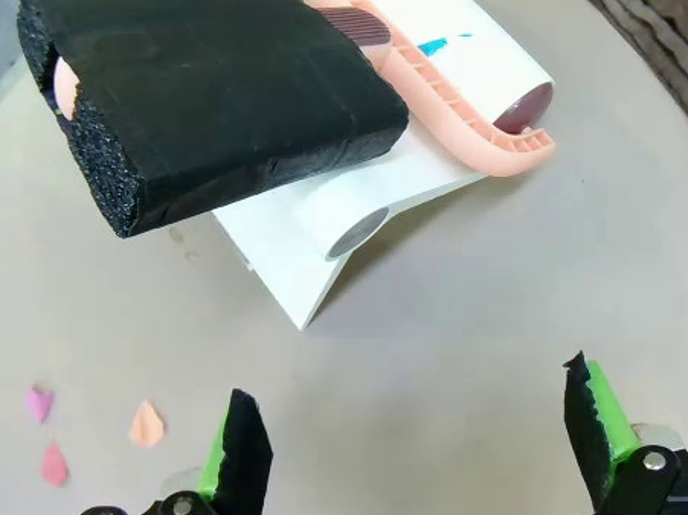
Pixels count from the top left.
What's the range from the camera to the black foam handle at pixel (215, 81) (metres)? 0.119 m
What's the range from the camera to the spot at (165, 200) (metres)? 0.103 m
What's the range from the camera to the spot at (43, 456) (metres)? 0.277 m
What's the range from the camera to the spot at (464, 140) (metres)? 0.170 m
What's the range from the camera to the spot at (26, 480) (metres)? 0.279 m
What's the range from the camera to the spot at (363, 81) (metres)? 0.144 m
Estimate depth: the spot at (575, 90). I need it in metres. 0.231 m
